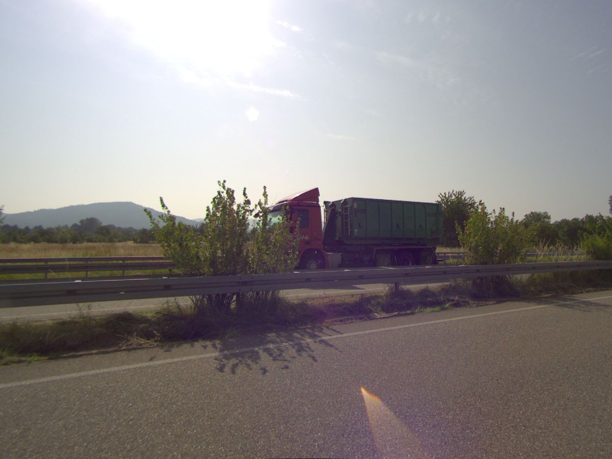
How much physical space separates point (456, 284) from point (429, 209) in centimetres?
921

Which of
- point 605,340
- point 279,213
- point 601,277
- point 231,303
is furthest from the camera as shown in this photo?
point 601,277

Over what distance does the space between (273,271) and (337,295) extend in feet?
6.36

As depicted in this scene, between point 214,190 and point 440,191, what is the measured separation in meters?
62.0

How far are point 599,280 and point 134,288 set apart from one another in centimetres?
1505

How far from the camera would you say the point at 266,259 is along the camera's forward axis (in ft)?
23.8

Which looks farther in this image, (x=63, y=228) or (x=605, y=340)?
(x=63, y=228)

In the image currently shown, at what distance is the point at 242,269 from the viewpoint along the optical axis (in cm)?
712

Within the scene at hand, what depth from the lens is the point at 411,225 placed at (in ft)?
59.2

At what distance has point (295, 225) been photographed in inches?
302

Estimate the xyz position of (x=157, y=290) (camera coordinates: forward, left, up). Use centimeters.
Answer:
(608, 240, -94)

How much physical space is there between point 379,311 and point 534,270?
280 inches

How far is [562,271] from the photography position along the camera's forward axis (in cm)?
1290

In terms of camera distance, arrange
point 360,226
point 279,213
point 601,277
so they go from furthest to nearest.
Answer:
point 360,226 → point 601,277 → point 279,213

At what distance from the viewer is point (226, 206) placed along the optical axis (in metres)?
7.26

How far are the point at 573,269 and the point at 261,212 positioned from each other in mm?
11993

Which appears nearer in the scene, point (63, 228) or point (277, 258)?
point (277, 258)

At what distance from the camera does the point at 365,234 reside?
58.0 ft

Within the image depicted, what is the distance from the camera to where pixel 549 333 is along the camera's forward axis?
18.5ft

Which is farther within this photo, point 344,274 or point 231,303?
point 344,274

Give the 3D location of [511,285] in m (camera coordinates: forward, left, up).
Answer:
(10.83, -5.93, -1.57)

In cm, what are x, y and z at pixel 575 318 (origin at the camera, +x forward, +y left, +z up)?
(678, -489, -154)

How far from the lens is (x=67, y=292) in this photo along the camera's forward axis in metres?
5.49
